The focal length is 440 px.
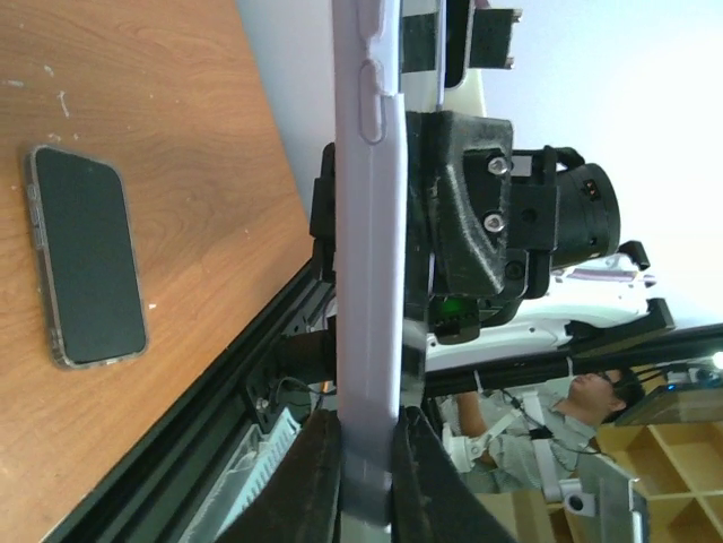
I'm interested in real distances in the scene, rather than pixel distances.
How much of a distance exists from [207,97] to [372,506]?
550 mm

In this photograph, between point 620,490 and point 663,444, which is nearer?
point 620,490

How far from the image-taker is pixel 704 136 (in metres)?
0.65

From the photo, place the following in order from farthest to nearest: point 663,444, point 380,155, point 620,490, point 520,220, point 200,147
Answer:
point 663,444
point 620,490
point 200,147
point 520,220
point 380,155

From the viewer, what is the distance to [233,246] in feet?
1.69

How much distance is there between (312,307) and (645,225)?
556mm

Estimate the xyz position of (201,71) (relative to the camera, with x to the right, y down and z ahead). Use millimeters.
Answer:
(-190, -244, 533)

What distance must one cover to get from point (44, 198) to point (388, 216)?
0.966 ft

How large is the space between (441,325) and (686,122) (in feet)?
2.01

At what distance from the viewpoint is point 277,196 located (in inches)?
26.34

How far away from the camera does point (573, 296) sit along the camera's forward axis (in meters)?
0.37

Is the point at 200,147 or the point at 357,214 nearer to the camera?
the point at 357,214

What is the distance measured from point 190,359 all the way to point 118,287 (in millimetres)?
104

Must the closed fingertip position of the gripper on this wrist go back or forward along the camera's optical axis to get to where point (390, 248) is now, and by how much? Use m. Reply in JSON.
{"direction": "back", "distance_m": 0.020}

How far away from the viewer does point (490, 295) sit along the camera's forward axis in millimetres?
160

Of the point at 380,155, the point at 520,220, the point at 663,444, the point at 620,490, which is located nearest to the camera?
the point at 380,155

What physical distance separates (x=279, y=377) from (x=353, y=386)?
0.46m

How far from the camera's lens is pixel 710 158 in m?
0.66

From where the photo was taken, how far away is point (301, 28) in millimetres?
710

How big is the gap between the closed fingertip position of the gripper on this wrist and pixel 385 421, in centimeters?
1.6

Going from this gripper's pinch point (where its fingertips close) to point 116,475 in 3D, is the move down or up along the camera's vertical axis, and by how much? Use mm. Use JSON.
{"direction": "down", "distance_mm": 103}

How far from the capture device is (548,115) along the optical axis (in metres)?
0.68

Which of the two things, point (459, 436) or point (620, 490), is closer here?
point (620, 490)

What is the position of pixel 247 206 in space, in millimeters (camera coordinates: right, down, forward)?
(-142, -86, 572)

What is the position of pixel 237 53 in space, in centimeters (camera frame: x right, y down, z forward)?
(-17.8, -32.4, 64.9)

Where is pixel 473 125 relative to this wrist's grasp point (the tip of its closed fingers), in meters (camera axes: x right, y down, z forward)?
(0.033, -0.079, 0.036)

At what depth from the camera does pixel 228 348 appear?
0.46 meters
